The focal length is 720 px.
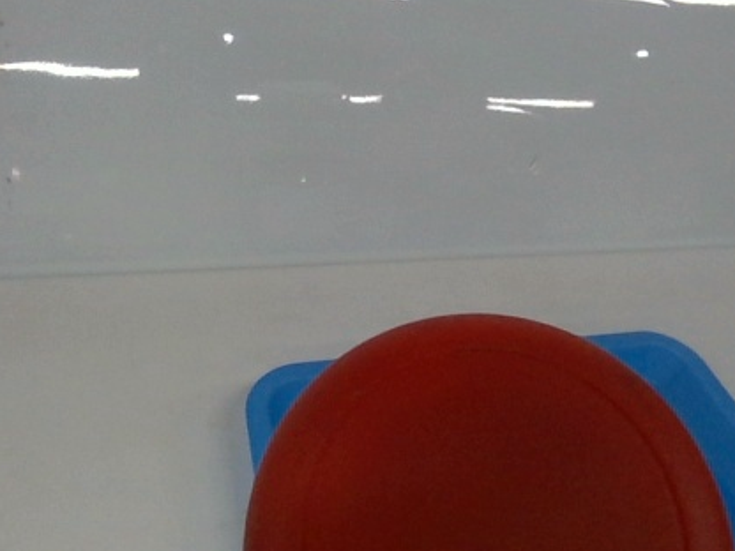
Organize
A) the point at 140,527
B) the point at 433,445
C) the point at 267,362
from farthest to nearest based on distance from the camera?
the point at 267,362 → the point at 140,527 → the point at 433,445

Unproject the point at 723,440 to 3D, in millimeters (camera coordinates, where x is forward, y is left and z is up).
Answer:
(474, -241, -112)

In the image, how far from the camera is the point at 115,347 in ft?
1.62

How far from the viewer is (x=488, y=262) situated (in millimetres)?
629

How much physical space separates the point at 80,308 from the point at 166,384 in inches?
3.89

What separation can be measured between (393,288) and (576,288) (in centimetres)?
16.4

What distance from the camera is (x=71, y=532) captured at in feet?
1.27

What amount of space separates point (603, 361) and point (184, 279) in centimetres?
51.1

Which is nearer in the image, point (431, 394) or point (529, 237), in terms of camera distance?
point (431, 394)

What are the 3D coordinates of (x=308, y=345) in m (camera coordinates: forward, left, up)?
(0.519, 0.043, -0.051)

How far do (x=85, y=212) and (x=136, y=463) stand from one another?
0.22m

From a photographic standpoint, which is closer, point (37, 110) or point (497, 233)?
point (37, 110)

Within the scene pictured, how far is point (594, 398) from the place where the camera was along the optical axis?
0.223 feet

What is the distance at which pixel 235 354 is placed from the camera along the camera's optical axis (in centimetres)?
50.2

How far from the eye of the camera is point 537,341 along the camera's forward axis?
7.0 cm

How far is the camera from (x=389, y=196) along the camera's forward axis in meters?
0.60

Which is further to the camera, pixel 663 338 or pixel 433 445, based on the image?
pixel 663 338

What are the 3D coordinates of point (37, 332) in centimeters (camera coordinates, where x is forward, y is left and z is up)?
(49.5, 22.8, -4.0)

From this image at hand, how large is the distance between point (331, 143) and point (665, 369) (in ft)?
1.02

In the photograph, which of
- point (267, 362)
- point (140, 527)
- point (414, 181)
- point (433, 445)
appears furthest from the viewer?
point (414, 181)

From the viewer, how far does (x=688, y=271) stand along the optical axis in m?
0.66

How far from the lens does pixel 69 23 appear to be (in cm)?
50.3

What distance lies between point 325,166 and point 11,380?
0.28 metres
